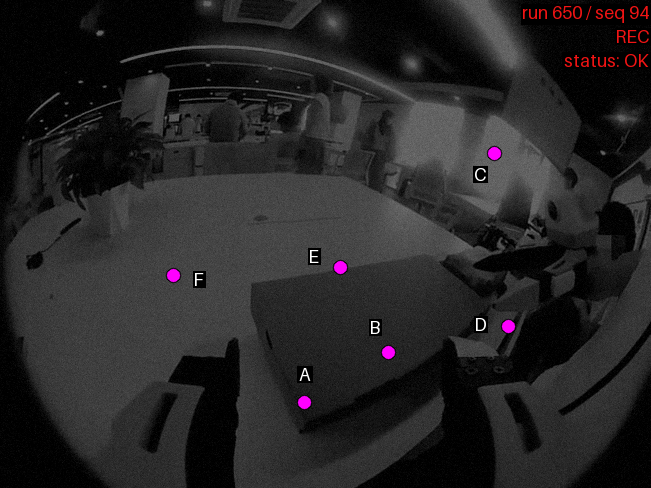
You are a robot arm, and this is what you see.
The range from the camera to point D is 0.353 m.
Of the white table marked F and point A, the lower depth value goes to point A.
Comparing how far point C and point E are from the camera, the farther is point C.
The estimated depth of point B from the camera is 0.182 m.
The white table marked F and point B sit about 0.379 m from each other.
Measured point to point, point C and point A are 4.566 m apart.
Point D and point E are 0.421 m apart.
